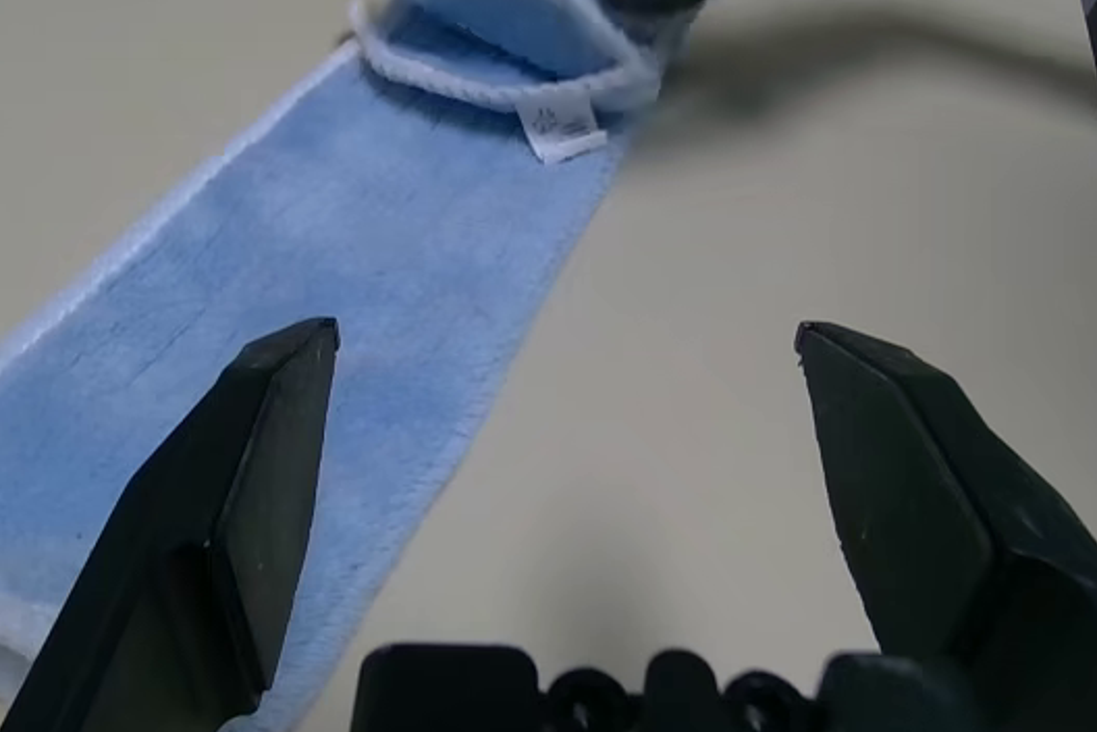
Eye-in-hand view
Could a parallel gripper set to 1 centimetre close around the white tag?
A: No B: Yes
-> A
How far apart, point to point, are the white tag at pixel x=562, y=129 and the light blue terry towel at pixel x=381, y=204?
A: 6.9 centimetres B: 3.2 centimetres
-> A
